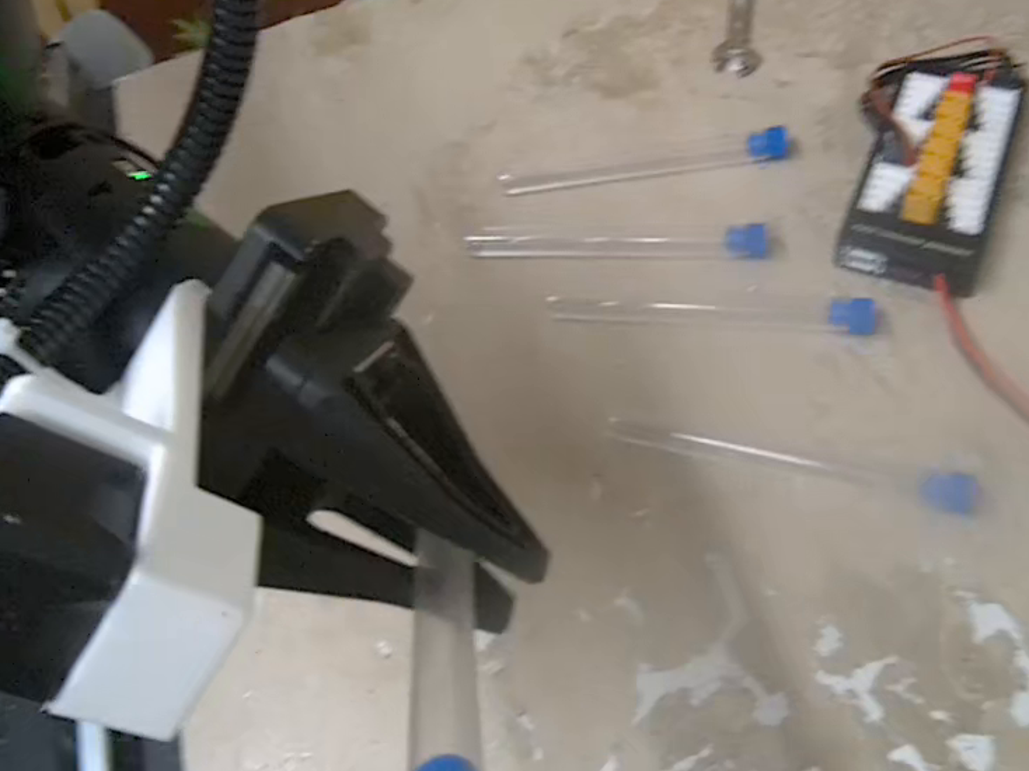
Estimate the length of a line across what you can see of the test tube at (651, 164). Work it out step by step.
Actual span ≈ 16.0 cm
Edges: (500, 191), (790, 140)
Apparent span = √((790 − 500)² + (191 − 140)²) = 294 px
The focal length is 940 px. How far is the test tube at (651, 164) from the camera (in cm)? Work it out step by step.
Distance from the camera = focal length × actual span / apparent span = 940 × 16.0 / 294 = 51.2 cm
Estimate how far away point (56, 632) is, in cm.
14.5
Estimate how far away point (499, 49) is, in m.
0.594
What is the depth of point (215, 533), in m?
0.161
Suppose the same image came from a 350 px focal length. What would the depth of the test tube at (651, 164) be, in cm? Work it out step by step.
Distance from the camera = focal length × actual span / apparent span = 350 × 16.0 / 294 = 19.0 cm
